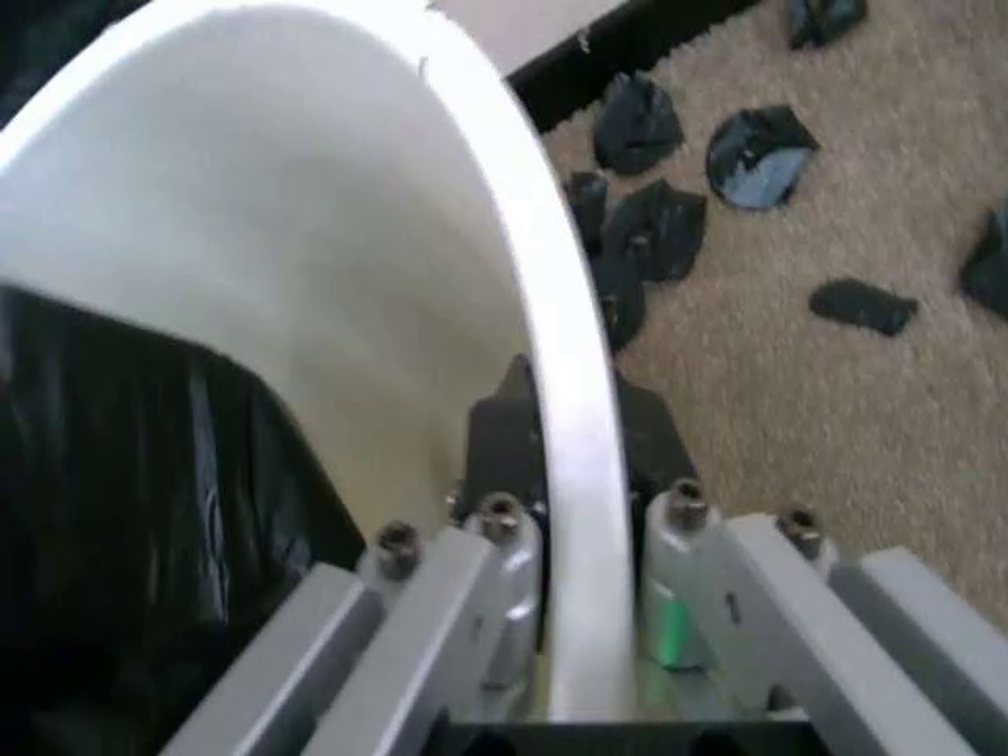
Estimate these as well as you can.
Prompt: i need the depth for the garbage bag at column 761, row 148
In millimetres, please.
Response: 360 millimetres

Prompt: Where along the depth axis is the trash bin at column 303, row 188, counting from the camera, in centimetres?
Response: 17.2 centimetres

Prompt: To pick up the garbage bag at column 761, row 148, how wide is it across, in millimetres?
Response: 63 millimetres

